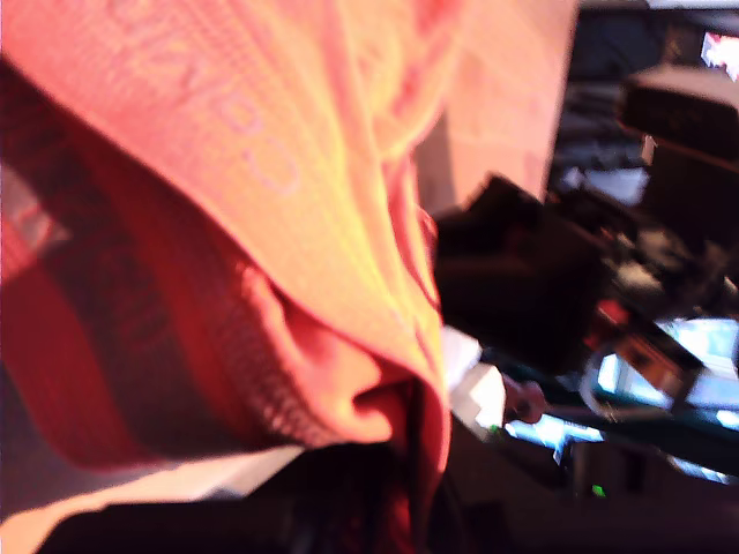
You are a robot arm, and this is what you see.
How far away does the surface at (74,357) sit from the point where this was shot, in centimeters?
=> 10.4 cm
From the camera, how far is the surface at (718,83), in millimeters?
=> 207 mm
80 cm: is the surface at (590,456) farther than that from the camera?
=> no
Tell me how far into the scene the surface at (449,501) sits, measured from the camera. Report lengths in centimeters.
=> 8.1 cm
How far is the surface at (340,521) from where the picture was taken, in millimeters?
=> 77 mm
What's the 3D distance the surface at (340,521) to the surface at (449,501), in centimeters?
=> 1.7 cm
